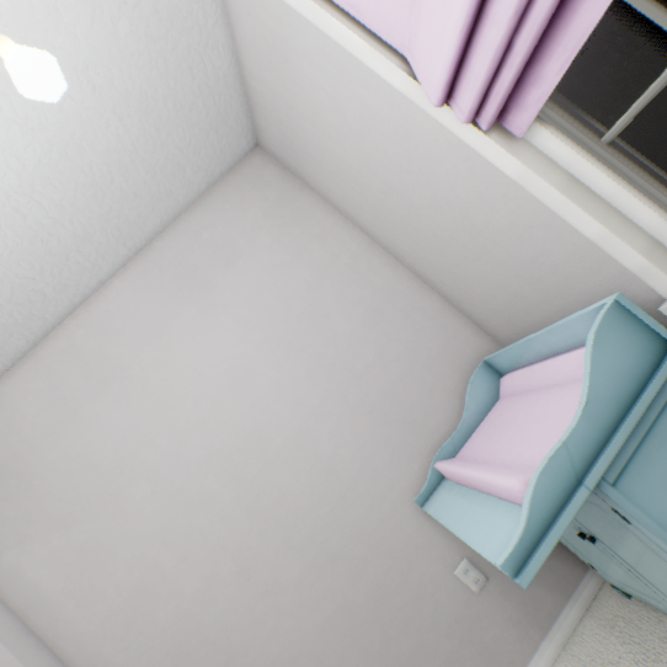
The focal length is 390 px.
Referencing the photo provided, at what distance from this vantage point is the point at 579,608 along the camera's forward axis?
1536mm

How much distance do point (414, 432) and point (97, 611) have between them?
1.44 meters

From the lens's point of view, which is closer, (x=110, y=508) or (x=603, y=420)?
(x=603, y=420)

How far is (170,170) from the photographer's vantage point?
172cm

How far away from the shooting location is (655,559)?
2.93 feet

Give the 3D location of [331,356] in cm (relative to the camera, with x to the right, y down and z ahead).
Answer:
(0, 11, 179)

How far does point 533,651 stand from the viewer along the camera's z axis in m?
1.50

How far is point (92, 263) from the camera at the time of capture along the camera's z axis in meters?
1.72

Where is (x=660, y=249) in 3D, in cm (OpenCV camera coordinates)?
(83, -21, 96)

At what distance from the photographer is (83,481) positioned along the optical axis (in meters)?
1.65

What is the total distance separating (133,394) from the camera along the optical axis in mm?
1739

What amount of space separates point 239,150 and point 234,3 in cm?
65

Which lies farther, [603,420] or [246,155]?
[246,155]

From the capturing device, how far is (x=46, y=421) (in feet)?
5.59

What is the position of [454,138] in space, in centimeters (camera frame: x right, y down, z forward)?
(34, -54, 112)

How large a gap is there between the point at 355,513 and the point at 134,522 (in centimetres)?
90

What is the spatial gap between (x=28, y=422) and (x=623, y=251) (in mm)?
2219

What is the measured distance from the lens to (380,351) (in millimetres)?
1803

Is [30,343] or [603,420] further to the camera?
[30,343]

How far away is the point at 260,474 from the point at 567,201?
146 centimetres

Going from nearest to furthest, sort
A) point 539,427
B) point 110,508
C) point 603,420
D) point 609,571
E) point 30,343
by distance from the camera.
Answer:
point 603,420
point 539,427
point 609,571
point 110,508
point 30,343

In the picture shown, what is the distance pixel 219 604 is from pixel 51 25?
193 cm

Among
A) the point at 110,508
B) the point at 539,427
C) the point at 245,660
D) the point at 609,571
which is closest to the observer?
the point at 539,427
